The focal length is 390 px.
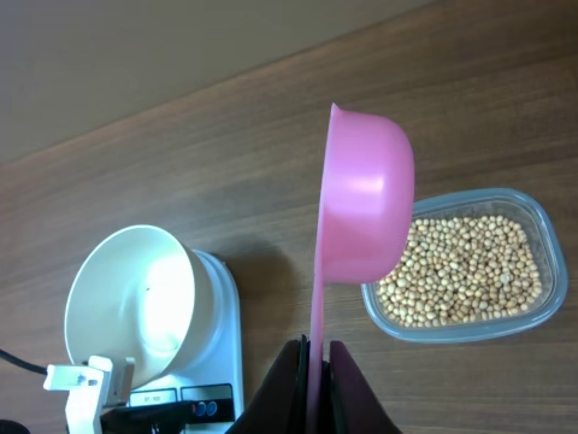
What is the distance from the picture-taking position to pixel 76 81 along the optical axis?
582 mm

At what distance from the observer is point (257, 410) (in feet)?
0.20

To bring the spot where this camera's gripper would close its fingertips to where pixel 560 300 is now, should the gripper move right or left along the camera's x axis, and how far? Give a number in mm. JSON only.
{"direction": "right", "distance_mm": 198}

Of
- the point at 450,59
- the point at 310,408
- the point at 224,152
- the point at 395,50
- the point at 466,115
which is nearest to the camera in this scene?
the point at 310,408

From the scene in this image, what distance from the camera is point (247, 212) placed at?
0.51m

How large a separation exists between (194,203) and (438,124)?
333 mm

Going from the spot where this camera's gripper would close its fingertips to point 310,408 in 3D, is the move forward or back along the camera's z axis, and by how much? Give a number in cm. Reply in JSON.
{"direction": "back", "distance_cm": 2.1}

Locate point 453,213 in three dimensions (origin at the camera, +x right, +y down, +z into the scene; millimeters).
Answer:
(150, -3, 345)

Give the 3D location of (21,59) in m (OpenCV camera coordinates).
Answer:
(-0.353, -0.208, 0.537)

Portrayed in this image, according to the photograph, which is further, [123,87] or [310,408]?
[123,87]

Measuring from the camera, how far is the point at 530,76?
15.99 inches

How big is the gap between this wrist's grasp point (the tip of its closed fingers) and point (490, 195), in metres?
0.28

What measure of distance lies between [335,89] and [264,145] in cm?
11.9

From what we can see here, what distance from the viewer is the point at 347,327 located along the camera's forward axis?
1.340 ft

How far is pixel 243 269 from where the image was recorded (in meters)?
0.48

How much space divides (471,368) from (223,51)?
0.49 metres

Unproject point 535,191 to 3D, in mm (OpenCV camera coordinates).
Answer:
(245, -26, 370)

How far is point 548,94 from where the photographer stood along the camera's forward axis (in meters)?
0.39

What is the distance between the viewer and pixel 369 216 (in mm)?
100

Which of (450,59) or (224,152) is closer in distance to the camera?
(450,59)

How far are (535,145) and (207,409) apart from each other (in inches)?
17.50

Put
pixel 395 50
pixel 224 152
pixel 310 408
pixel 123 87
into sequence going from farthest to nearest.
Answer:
pixel 123 87 → pixel 224 152 → pixel 395 50 → pixel 310 408

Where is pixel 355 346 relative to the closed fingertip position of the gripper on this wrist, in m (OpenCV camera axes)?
(0.063, 0.099, 0.304)

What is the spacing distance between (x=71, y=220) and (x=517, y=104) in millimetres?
652

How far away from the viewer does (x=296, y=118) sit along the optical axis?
0.52 meters

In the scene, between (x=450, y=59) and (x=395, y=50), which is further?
(x=395, y=50)
